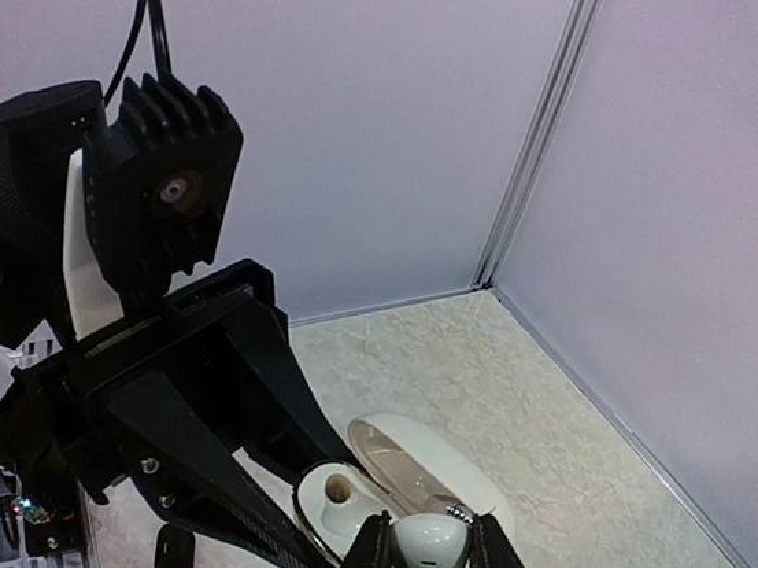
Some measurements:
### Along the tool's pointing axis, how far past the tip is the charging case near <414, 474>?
Looks like 1.7 centimeters.

